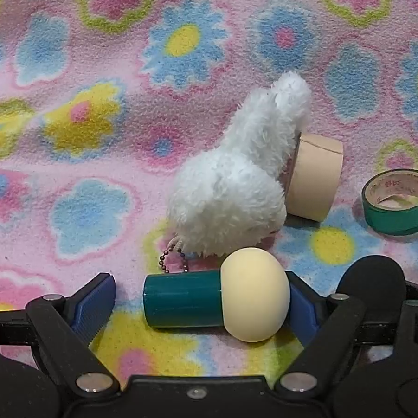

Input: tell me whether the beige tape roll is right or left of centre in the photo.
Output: Right
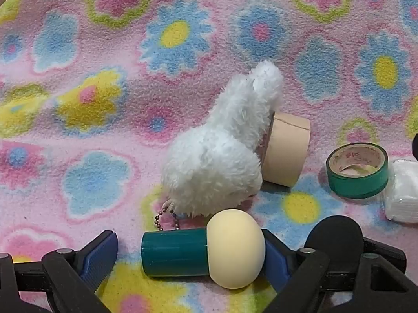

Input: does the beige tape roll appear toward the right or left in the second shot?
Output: Right
